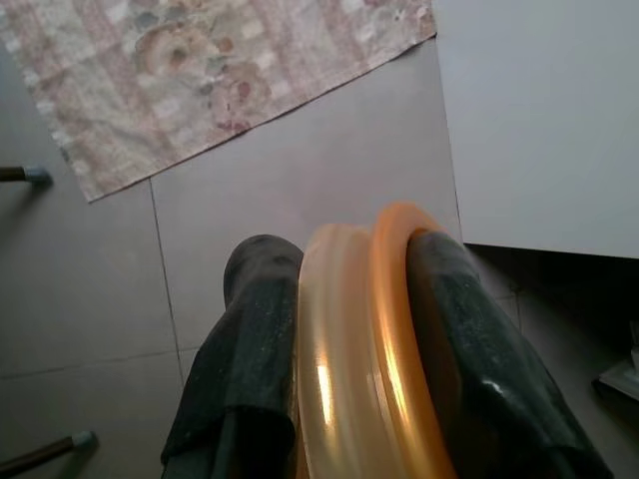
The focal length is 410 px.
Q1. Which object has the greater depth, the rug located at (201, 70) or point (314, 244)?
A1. the rug located at (201, 70)

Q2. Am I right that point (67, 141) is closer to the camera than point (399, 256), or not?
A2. no

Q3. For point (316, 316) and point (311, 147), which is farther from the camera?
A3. point (311, 147)

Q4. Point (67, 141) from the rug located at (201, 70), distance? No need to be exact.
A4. about 24 cm

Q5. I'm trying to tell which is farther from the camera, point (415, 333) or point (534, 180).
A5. point (534, 180)

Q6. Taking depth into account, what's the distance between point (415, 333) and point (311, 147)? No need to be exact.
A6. about 61 cm

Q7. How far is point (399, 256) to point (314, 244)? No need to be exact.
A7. about 2 cm

